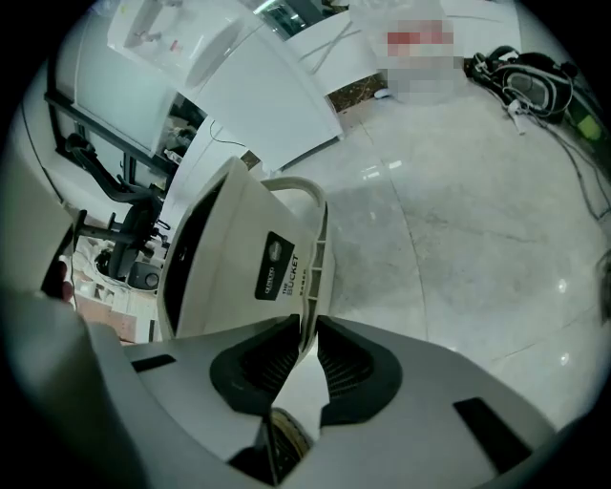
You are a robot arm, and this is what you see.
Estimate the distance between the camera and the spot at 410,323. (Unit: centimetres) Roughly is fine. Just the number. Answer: 17
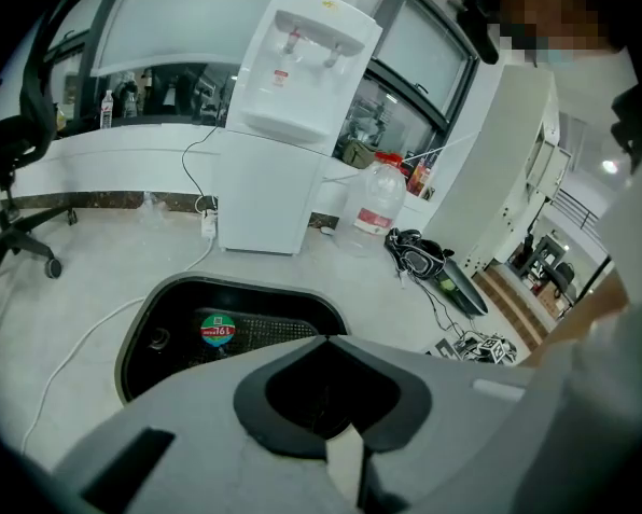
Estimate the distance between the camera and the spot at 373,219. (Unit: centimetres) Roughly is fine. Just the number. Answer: 70
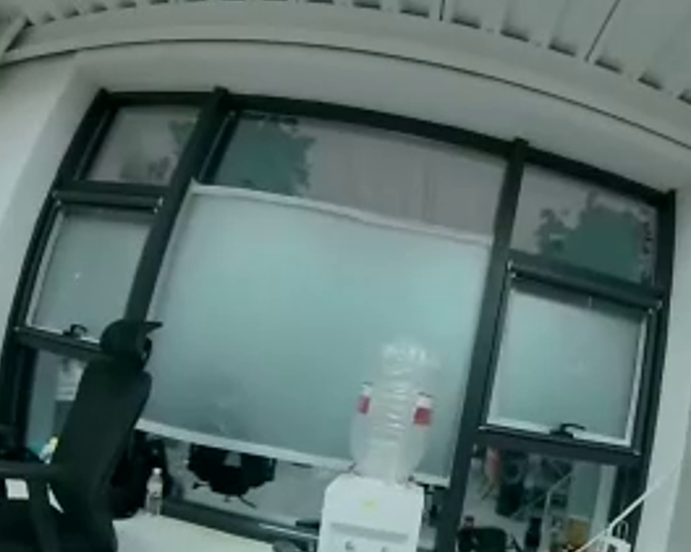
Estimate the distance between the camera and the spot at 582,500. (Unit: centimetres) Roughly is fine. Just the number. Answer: 152
